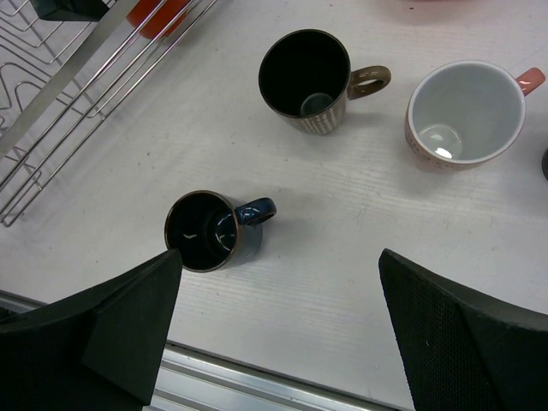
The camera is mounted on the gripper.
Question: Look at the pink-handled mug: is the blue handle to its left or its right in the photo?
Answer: Left.

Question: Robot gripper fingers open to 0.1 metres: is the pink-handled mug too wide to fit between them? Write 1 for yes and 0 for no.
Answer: 0

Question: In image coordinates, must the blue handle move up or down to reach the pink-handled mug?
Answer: Up.

